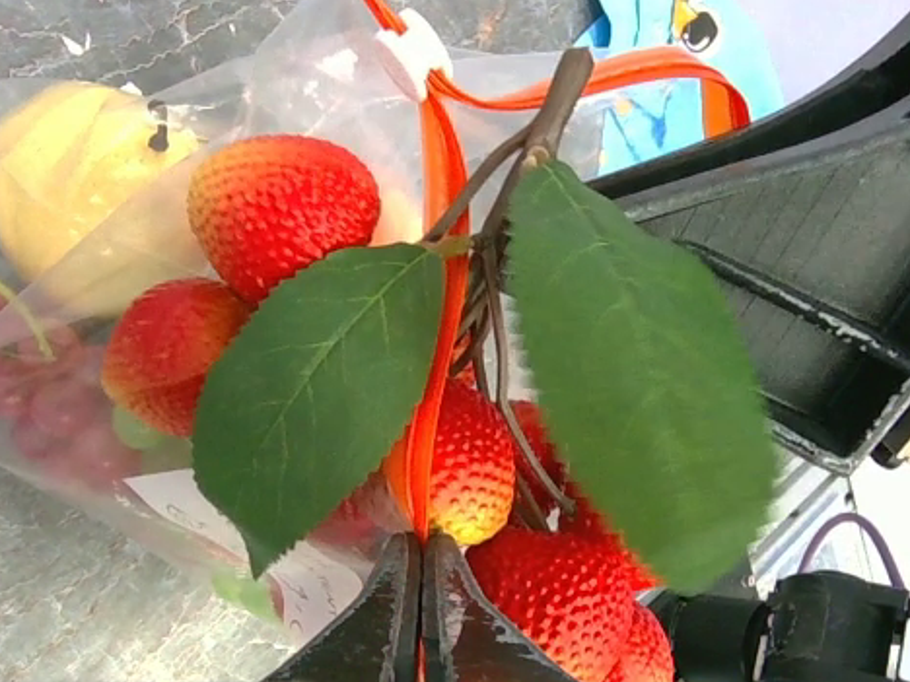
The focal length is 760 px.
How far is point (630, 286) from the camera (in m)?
0.121
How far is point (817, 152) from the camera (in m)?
0.132
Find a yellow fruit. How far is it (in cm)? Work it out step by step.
Location: (69, 154)
Edges: (84, 83), (95, 314)
Size in the image = √((95 - 84)² + (314 - 83)²) = 231 px
Physical size ≈ 8.1 cm
Distance = focal length · physical size / size in the image = 760 · 8.1 / 231 = 26.6 cm
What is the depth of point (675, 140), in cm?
54.5
